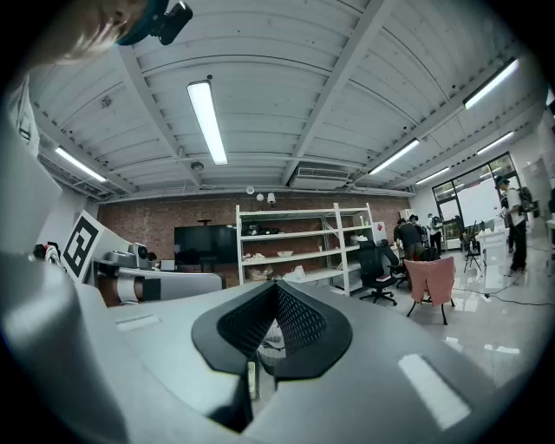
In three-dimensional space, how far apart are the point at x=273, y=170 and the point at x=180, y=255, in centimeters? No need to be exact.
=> approximately 254 cm
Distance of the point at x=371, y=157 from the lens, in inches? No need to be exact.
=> approximately 93 in
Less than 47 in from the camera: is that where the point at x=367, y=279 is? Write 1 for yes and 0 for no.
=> 0
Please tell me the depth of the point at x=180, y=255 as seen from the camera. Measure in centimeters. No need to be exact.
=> approximately 207 cm
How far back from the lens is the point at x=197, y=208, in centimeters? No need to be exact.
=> approximately 269 cm
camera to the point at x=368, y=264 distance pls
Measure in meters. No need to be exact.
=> approximately 2.09 m
